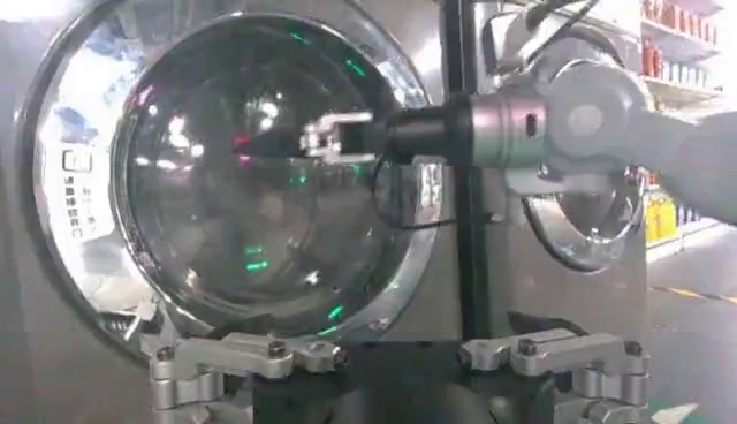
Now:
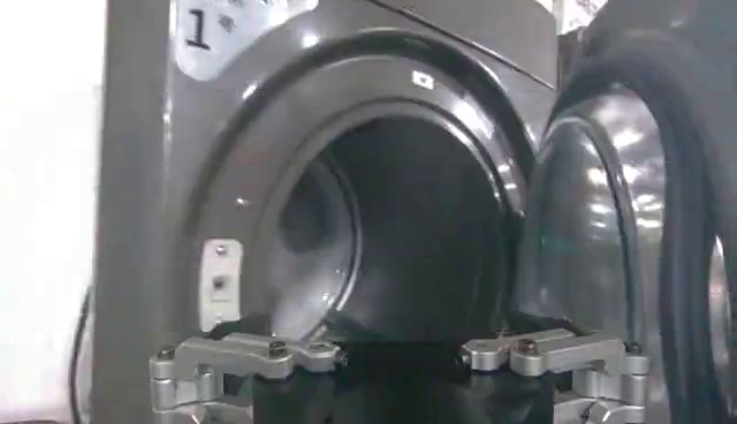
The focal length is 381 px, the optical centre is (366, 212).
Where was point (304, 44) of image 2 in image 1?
out of view
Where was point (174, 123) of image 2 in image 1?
out of view
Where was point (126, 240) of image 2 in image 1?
out of view
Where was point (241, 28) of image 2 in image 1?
out of view
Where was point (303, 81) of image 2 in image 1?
[120, 16]
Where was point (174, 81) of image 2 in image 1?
out of view
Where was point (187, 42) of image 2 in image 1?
out of view
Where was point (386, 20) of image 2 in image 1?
out of view
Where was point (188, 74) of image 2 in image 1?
out of view
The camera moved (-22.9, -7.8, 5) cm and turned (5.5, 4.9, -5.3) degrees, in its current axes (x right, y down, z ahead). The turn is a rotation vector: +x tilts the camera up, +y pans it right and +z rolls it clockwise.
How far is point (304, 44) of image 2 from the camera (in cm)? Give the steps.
Match in image 1: out of view, so can't triangulate
Depth by eye ≈ 36.1 cm
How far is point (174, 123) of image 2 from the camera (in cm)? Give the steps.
Match in image 1: out of view, so can't triangulate
Depth by eye ≈ 30.3 cm
